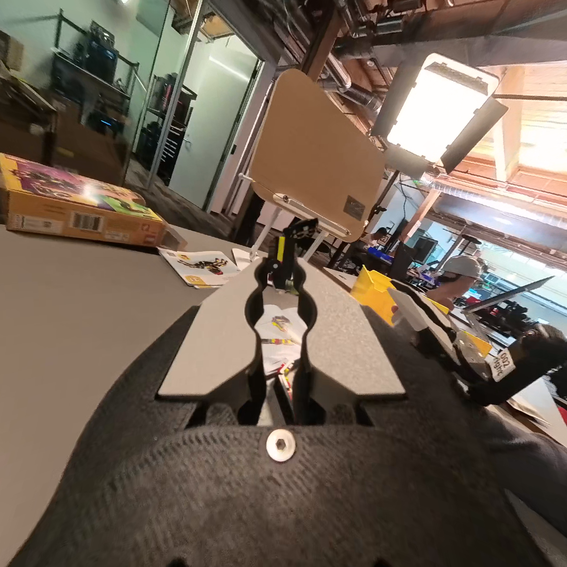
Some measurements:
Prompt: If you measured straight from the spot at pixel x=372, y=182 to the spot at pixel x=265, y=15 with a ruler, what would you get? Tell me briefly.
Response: Just about 4.15 m.

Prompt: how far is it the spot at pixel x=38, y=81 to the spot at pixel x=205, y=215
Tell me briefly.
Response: 3.14 m

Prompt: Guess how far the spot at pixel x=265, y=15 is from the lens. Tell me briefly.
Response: Maybe 3.12 m.

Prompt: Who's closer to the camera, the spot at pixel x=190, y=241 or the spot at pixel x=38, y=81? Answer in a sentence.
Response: The spot at pixel x=190, y=241 is closest.

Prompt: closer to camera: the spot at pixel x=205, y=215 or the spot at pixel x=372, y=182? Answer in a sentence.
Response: The closer one is the spot at pixel x=372, y=182.

